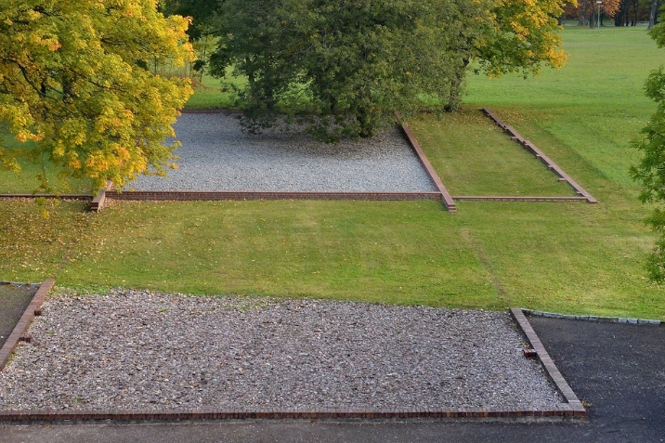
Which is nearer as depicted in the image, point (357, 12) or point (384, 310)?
point (384, 310)

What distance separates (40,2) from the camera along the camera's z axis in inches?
788

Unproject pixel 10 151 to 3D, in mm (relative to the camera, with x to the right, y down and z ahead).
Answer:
(-6752, -1445, 21091)

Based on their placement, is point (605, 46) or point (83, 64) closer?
point (83, 64)

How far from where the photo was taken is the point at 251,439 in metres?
13.3

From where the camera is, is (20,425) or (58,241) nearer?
(20,425)

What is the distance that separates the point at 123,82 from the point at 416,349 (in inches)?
350

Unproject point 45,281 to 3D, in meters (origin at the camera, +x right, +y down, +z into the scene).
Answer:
(-5.54, 1.18, 19.68)

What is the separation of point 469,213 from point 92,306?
39.5 feet

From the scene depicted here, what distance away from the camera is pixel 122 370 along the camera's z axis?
15.4m

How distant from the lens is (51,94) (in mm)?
22779

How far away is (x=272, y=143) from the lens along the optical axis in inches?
1411

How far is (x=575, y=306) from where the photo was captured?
20.1 meters

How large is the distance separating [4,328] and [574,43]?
6790cm

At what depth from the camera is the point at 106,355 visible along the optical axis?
1607cm

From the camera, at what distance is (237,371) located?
15.6m

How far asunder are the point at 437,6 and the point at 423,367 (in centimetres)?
2027

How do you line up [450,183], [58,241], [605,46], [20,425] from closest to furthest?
1. [20,425]
2. [58,241]
3. [450,183]
4. [605,46]

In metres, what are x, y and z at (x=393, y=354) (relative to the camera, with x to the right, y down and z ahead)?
(0.95, 2.10, 16.73)

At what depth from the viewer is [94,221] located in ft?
82.8

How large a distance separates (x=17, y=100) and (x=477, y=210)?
12.7 meters

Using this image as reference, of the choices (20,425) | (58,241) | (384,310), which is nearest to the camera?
(20,425)

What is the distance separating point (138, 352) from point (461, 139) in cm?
2281
